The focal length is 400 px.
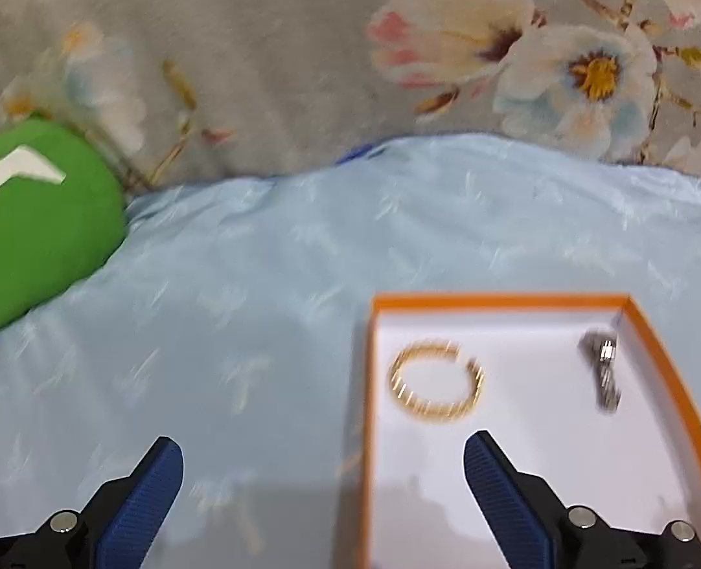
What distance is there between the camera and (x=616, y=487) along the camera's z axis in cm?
16.9

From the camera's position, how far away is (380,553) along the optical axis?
15.9cm

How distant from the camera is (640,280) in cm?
30.6

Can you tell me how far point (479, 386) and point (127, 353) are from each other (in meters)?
0.266

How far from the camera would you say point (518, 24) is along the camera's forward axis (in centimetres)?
33.0

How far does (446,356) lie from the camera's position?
0.262 meters

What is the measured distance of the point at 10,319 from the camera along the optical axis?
330 mm

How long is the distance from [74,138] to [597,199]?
25.58 inches

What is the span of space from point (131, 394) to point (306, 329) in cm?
14.0

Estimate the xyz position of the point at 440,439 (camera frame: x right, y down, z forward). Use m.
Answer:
(0.053, 0.087, 0.212)

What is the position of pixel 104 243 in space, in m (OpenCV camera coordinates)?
(-0.295, -0.057, 0.416)

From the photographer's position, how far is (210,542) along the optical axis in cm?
16.5

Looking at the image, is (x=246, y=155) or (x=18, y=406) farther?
(x=246, y=155)

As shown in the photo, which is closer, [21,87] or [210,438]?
[210,438]

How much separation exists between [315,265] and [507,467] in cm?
27.7

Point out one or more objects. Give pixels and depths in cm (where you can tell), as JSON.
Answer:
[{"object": "watch", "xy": [602, 369], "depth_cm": 23.3}, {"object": "orange tray", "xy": [547, 467]}]

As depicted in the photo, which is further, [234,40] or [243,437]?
[234,40]

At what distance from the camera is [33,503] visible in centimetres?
16.8
